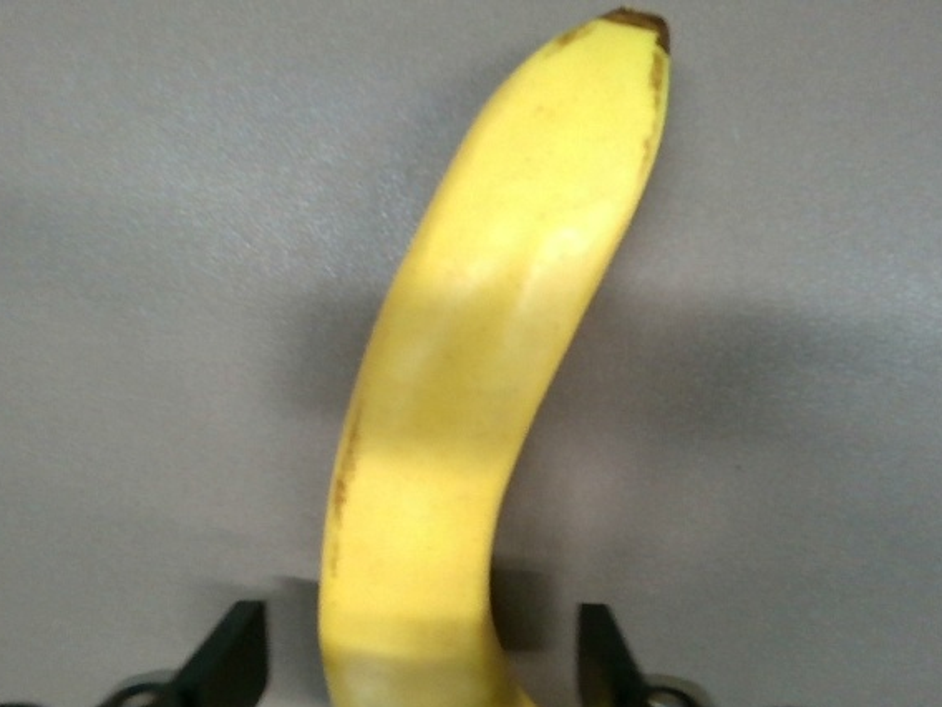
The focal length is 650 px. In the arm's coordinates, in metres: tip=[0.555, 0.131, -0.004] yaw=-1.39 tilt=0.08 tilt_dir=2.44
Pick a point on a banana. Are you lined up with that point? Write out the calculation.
Banana: pixel (531, 208)
Where the gripper would land: (421, 648)
Offset right in the image ≈ 0.027 m
Offset up in the image ≈ 0.102 m
Image right, in the arm's axes = (cos(yaw), sin(yaw)) = (cos(-1.39), sin(-1.39)) = (0.180, -0.984)
Image up, in the arm's axes = (-sin(yaw), cos(yaw)) = (0.984, 0.180)
Move = offset right × image right + offset up × image up = 0.027 × (0.180, -0.984) + 0.102 × (0.984, 0.180) = (0.105, -0.008) m
Goal = tip + move = (0.555, 0.131) + (0.105, -0.008) = (0.660, 0.123) m
Distance to move = √(0.105² + (-0.008)²) = 0.105 m
Lined up (within 0.02 m)? 0.105 ≥ 0.02, so no
